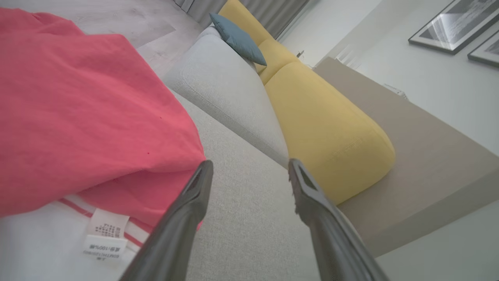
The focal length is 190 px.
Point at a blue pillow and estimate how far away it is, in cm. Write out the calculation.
Position in the image: (238, 37)
Edges: (210, 13), (266, 66)
Size in pixels = √((266 - 210)² + (66 - 13)²) = 77 px
Physical size ≈ 65.8 cm
Depth = focal length · physical size / size in pixels = 190 · 65.8 / 77 = 162.4 cm
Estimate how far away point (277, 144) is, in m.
0.780
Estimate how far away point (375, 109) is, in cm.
107.9
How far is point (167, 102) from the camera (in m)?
0.203
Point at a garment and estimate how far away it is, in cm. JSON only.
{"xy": [77, 113], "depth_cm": 11.8}
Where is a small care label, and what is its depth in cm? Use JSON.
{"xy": [104, 233], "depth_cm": 13.3}
